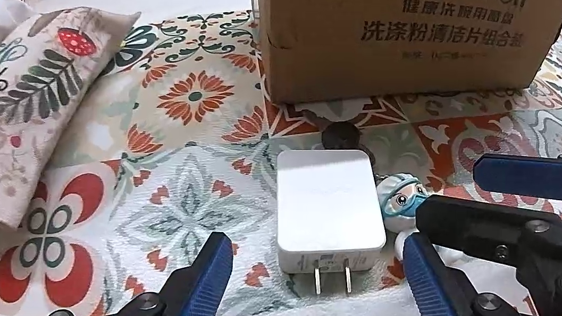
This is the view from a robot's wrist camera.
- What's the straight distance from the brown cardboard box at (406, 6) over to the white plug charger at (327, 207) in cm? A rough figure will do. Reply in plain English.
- My estimate is 12cm.
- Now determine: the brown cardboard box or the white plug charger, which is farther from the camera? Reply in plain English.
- I think the brown cardboard box.
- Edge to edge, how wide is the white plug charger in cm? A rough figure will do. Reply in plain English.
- Close to 4cm.
